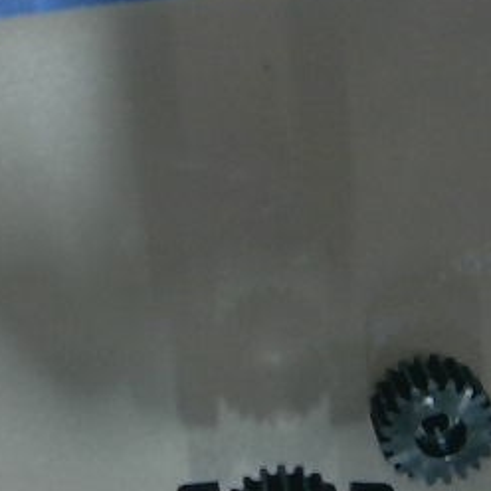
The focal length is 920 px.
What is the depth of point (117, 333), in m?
0.169
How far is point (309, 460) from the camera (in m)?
0.178
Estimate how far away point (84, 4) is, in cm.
15.0
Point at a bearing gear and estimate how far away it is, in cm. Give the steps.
Pixel: (434, 420)
Edge pixels: (410, 361), (455, 473)
Size in pixels = sqrt((455 - 410)^2 + (473 - 361)^2) = 121 px
Physical size: about 2.1 cm
Distance from the camera = focal length * physical size / size in pixels = 920 * 2.1 / 121 = 16.0 cm
